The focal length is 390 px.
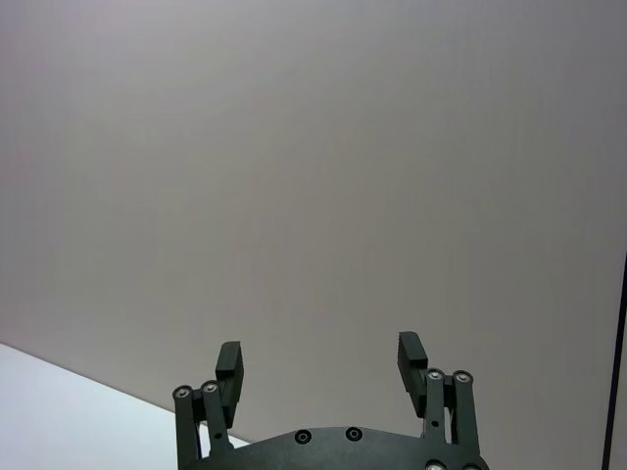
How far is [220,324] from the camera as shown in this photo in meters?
0.459

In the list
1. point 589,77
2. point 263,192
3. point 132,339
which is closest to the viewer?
point 589,77

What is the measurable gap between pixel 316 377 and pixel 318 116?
0.266 metres

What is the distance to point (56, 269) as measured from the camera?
61.1cm

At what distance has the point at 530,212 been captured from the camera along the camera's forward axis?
0.978ft

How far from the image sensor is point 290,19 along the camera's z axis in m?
0.383

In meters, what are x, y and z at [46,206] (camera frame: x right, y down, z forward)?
(-0.426, -0.047, 0.612)

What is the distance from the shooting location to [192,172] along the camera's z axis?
46.0 cm

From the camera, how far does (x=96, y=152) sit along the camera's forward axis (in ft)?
1.774

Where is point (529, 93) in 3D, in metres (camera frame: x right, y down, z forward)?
(0.166, -0.108, 0.292)

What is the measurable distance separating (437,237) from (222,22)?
0.327 metres

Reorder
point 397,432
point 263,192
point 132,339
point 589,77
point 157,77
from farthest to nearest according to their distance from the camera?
point 132,339
point 157,77
point 263,192
point 397,432
point 589,77

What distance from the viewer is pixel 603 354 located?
0.282 m

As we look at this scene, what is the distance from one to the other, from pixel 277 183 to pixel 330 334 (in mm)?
165

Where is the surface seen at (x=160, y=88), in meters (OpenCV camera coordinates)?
(-0.188, -0.182, 0.474)

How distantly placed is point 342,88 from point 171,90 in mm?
227

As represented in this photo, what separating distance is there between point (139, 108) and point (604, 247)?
20.32 inches

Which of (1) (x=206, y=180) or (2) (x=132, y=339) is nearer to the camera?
(1) (x=206, y=180)

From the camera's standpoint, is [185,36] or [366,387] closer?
[366,387]

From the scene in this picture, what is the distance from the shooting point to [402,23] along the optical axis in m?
0.332

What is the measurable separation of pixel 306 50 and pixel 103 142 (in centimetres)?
32.8

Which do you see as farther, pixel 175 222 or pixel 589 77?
pixel 175 222

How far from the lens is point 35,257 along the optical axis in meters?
0.637
